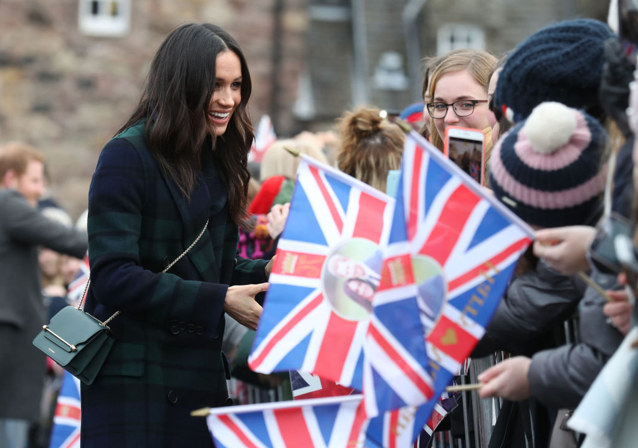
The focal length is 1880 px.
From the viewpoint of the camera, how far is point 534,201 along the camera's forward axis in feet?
16.1

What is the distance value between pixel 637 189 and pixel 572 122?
60 centimetres

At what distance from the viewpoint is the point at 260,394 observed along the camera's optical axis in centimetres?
1141

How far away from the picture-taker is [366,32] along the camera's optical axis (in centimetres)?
3684

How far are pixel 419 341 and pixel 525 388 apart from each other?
32 cm

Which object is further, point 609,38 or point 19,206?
point 19,206

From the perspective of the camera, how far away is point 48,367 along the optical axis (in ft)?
56.4

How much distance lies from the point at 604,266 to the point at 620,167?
0.24 metres

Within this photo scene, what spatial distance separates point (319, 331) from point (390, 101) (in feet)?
98.2

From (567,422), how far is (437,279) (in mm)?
544

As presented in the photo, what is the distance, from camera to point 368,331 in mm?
4996

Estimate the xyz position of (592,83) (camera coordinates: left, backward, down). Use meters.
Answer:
(-0.76, -5.19, -0.39)

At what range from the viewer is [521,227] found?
4.91 meters

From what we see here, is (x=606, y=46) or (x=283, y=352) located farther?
(x=283, y=352)

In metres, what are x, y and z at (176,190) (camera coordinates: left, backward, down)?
(0.50, -6.53, -0.12)

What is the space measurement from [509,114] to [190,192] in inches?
55.0

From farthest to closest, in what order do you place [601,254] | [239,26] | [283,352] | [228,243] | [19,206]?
[239,26] > [19,206] > [228,243] > [283,352] > [601,254]

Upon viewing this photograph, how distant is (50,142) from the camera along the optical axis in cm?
2448

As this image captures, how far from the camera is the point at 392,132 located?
355 inches

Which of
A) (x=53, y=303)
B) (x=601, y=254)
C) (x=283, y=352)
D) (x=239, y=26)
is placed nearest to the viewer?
(x=601, y=254)

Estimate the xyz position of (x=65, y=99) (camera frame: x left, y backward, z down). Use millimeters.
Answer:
(3323, -24562, -1635)

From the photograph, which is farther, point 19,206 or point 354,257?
point 19,206

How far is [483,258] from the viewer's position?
502 centimetres
